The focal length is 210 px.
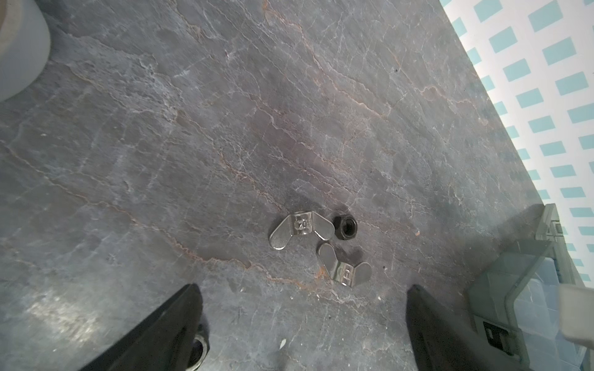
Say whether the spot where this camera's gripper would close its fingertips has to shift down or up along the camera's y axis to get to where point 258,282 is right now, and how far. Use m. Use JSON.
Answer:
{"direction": "down", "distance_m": 0.023}

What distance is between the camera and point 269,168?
176 millimetres

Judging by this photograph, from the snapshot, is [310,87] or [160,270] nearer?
[160,270]

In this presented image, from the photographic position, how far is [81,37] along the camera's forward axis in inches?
5.11

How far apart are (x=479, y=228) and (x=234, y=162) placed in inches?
14.75

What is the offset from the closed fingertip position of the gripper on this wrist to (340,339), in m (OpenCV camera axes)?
(0.036, 0.084, 0.093)

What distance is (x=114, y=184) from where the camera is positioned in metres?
0.128

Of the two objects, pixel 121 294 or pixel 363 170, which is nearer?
pixel 121 294

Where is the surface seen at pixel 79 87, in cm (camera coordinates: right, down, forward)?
(-13.5, -5.2, 12.6)

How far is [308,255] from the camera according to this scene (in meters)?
0.183

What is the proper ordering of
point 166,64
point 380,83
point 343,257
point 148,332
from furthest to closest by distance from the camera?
1. point 380,83
2. point 343,257
3. point 166,64
4. point 148,332

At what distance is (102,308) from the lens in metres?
0.119

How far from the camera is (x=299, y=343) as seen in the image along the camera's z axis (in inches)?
6.67

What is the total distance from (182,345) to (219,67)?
17.0 centimetres

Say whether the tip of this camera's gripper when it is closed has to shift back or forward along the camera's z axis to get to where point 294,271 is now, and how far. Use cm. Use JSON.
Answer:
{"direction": "forward", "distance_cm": 8.1}

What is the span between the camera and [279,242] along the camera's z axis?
16.6 cm

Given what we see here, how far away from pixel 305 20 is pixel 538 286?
1.342 feet

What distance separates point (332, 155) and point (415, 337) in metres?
0.150

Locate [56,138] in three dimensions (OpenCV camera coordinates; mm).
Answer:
(-141, -22, 119)

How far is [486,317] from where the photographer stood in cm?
26.4

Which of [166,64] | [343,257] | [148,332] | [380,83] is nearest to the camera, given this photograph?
[148,332]

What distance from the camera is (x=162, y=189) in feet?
0.457

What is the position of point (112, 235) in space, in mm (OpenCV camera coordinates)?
(-114, 32, 125)

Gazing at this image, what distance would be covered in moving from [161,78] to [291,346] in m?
0.214

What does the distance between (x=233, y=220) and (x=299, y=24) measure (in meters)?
0.190

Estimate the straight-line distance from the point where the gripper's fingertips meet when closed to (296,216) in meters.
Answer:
0.077

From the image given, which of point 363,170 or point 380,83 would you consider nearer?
point 363,170
